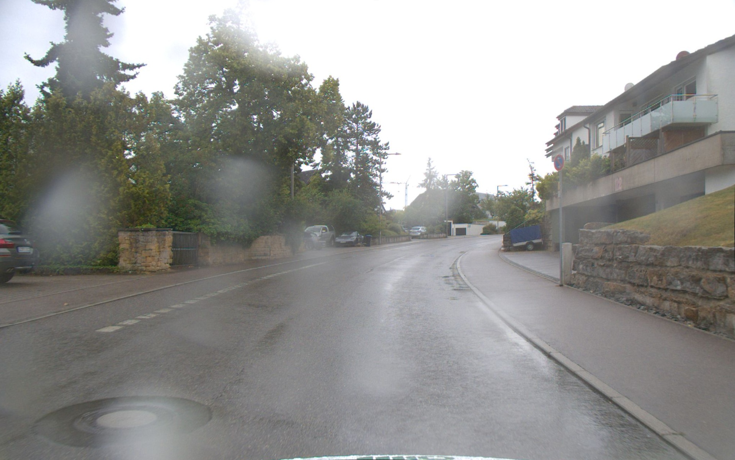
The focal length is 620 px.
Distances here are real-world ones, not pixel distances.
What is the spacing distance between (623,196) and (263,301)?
941 inches

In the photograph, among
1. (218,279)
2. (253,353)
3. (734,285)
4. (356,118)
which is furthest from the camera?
(356,118)

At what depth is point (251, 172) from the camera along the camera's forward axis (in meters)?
27.1

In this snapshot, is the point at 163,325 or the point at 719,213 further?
the point at 719,213

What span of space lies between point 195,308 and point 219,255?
12345 millimetres

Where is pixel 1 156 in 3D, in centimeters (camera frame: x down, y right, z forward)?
(-207, -1166, 1938)

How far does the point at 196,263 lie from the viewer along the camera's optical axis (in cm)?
2277

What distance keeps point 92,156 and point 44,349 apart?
42.5ft

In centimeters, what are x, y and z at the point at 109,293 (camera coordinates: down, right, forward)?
(139, -571, 1336)

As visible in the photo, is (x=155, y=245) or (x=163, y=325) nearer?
(x=163, y=325)

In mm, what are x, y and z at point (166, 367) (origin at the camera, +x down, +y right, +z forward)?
(1475, -2270, 6772)

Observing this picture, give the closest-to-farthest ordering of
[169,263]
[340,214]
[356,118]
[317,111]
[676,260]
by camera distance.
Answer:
[676,260] < [169,263] < [317,111] < [340,214] < [356,118]

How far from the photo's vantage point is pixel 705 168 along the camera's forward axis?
19.4m

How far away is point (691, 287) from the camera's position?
9.87m

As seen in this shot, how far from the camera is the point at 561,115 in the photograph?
2167 inches

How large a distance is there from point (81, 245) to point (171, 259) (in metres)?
2.67

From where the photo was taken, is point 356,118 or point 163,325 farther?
point 356,118

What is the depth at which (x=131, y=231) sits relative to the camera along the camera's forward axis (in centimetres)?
1864

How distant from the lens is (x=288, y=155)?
31256 millimetres

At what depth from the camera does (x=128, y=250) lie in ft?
61.3

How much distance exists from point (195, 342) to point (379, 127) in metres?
56.4

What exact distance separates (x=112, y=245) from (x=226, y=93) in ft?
34.1

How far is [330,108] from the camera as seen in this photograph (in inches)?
1128
